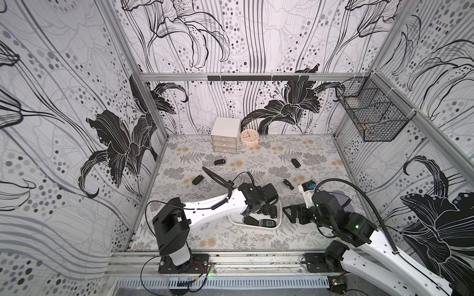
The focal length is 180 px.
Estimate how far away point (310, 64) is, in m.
0.92
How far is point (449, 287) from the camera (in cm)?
41.4
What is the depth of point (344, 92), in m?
1.04
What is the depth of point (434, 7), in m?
0.64
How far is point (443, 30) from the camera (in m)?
0.61
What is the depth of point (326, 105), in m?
1.10
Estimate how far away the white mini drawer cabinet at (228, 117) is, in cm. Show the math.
Real span: about 15.3 cm
Edges: (216, 116), (240, 118)
Span in pixels = sqrt((240 - 216)^2 + (118 - 116)^2) = 24 px
Distance = focal length * real span / span in pixels = 180 * 15.3 / 24 = 114.8 cm
